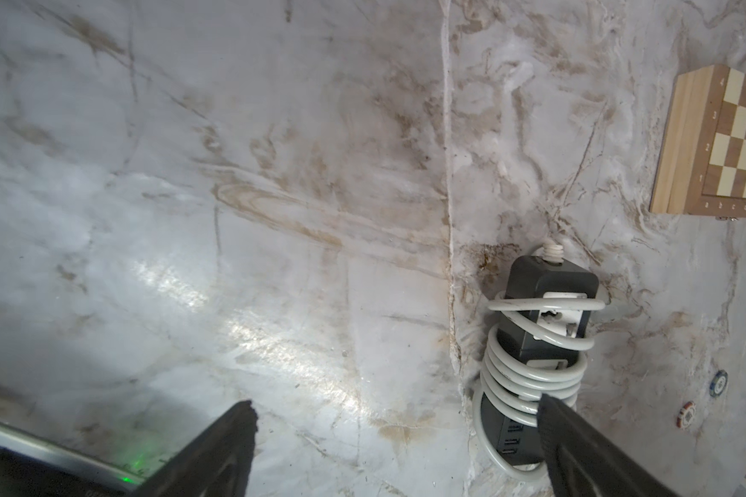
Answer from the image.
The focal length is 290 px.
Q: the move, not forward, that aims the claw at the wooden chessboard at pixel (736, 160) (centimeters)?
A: right: 33.9 and up: 3.5
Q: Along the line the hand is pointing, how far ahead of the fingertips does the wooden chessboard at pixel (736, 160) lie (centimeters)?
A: 23.2
